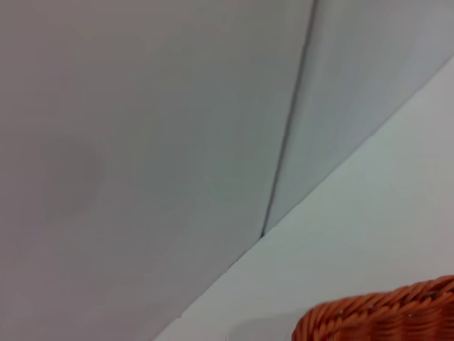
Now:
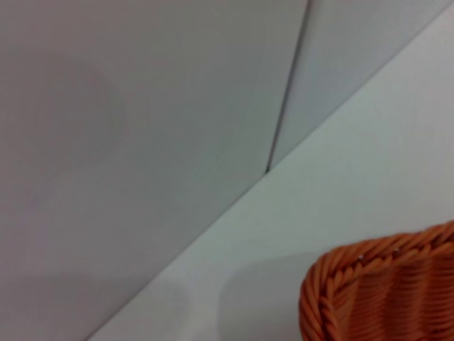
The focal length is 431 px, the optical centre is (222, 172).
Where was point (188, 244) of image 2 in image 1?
[193, 300]
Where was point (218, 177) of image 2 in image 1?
[222, 239]
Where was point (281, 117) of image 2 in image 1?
[276, 188]
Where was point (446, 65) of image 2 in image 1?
[419, 142]
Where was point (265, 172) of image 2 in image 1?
[260, 236]
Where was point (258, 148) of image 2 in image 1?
[256, 214]
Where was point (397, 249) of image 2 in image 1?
[371, 305]
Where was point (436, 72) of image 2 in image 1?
[411, 148]
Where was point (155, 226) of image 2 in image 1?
[168, 283]
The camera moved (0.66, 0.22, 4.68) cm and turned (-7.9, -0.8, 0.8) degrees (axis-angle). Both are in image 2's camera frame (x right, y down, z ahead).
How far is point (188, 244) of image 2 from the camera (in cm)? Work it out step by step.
Match in image 1: (193, 300)
Lens distortion: small
With the camera's turn undone = (193, 300) rotated by (7.9, 0.8, -0.8) degrees = (201, 238)
Parallax in x = 201 - 188 = 13 px
Pixels from centre = 201 - 222 = -21 px
Depth = (focal length * move right - pixels from centre * move ahead) / parallax = (431 * 0.66 - (-21) * 4.68) / 13 = (284.46 - (-98.28)) / 13 = 382.74 / 13 = 29.4 cm
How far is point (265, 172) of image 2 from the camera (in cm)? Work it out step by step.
Match in image 1: (260, 236)
Lens distortion: small
With the camera's turn undone = (260, 236) rotated by (7.9, 0.8, -0.8) degrees = (266, 176)
Parallax in y = 176 - 172 = 4 px, too small to triangulate
Depth by eye ≈ 33.3 cm
